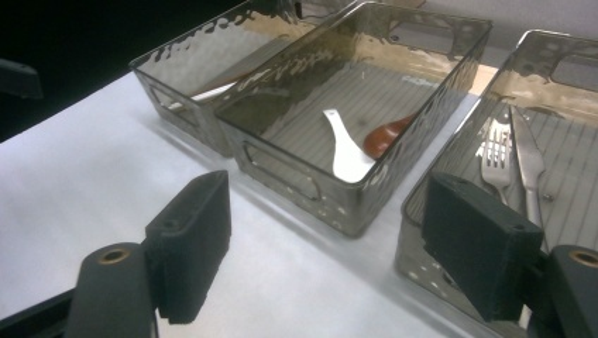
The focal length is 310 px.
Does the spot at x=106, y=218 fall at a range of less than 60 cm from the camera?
Yes.
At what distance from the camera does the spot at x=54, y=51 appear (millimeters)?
501 mm.
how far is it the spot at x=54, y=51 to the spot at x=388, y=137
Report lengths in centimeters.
55.4 cm.
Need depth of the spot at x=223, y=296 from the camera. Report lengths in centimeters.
24.3 cm.
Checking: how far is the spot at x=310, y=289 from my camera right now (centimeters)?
23.7 cm.
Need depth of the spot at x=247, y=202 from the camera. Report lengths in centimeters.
30.1 cm.
